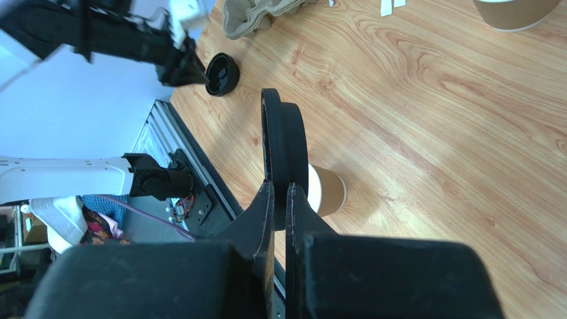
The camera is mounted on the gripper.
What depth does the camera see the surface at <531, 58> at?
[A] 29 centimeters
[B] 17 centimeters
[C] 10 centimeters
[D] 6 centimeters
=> A
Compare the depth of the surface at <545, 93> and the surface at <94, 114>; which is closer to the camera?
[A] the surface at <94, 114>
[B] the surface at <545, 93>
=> B
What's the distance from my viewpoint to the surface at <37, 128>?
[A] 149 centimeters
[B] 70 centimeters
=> B
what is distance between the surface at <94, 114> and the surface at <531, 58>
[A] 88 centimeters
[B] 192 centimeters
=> A
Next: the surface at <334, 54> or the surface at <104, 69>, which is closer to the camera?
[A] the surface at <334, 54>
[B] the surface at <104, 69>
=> A
